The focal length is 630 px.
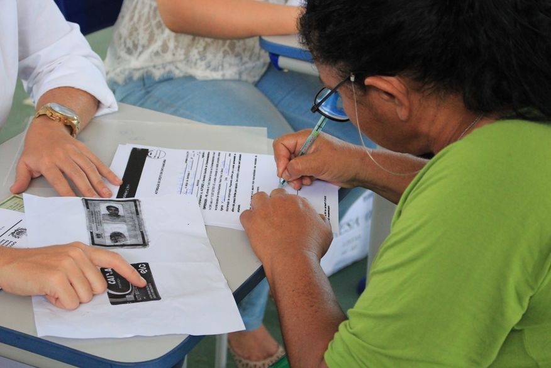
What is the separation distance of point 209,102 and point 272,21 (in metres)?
0.26

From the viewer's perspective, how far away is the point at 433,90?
2.70ft

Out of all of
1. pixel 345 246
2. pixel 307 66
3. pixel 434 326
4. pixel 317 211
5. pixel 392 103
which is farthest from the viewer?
pixel 345 246

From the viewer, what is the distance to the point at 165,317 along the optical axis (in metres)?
0.82

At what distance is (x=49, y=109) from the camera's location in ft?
3.97

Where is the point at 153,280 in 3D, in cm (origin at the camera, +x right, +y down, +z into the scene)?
(-17, 13, 88)

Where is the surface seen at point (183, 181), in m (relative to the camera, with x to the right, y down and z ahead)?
(-0.16, 0.00, 1.11)

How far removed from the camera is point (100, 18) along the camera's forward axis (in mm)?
1860

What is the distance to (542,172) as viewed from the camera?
0.73 metres

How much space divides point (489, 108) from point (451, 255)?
8.5 inches

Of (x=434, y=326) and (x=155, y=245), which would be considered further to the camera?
(x=155, y=245)

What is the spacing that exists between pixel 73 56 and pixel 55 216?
496 millimetres

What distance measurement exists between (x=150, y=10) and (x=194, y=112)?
1.12ft

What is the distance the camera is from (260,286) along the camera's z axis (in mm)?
1657

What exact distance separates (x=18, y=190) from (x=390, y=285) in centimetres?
66

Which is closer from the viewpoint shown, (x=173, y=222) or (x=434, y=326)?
(x=434, y=326)

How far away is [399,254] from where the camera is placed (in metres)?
0.76

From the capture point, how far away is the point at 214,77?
5.75ft

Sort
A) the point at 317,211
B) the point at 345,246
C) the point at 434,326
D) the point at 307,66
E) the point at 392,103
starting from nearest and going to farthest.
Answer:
the point at 434,326 → the point at 392,103 → the point at 317,211 → the point at 307,66 → the point at 345,246

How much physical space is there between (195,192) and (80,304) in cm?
32

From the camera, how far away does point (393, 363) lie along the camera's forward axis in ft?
2.48

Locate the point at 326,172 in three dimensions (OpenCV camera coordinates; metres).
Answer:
(0.09, -0.02, 1.14)

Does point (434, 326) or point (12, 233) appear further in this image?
point (12, 233)
